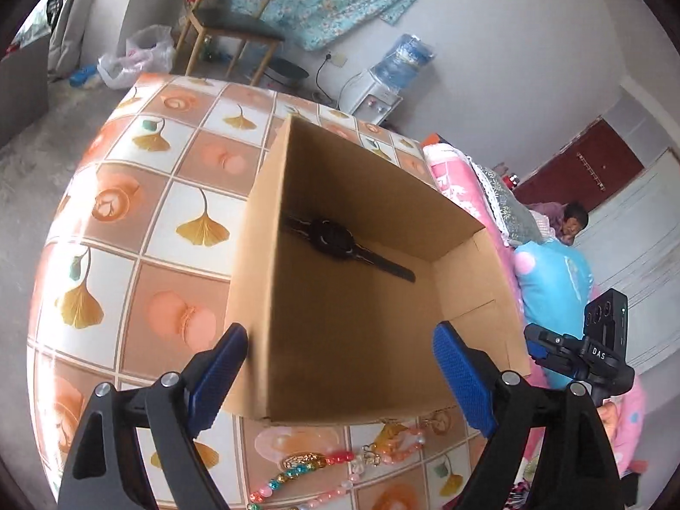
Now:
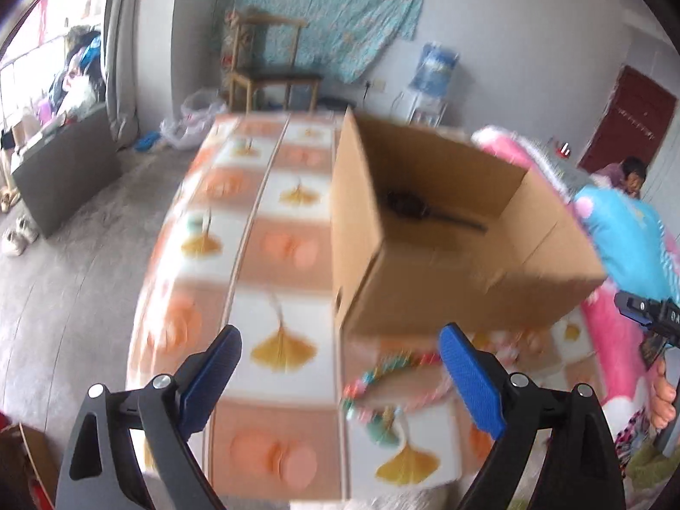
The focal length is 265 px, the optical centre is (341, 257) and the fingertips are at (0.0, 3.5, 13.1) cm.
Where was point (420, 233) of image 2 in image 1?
[340, 277]
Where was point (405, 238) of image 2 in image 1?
[321, 284]
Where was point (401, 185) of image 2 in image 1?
[329, 213]
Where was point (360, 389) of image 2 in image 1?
[266, 494]
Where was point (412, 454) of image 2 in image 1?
out of view
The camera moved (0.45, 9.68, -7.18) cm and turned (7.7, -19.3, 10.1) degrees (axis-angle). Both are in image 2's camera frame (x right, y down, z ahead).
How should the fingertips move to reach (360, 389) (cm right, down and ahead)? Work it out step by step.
Match in image 1: (266, 494)
Lens distortion: too large to triangulate
Depth by eye ≈ 18.6 cm
Right of the camera ≈ 1.5 cm
Down from the camera ≈ 10.2 cm
From the fingertips = (right, down, depth) - fingertips = (1.5, 10.2, 18.6) - (0.0, 3.5, 13.1) = (1.5, 6.7, 5.5) cm
Is that point where the fingertips would close? no
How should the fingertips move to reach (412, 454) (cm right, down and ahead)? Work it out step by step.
Match in image 1: out of view, so can't triangulate
Depth by eye ≈ 15.6 cm
Right of the camera ≈ 5.4 cm
Down from the camera ≈ 15.1 cm
From the fingertips = (right, down, depth) - fingertips = (5.4, 15.1, 15.6) - (0.0, 3.5, 13.1) = (5.4, 11.6, 2.5) cm
Is that point where the fingertips would close? no
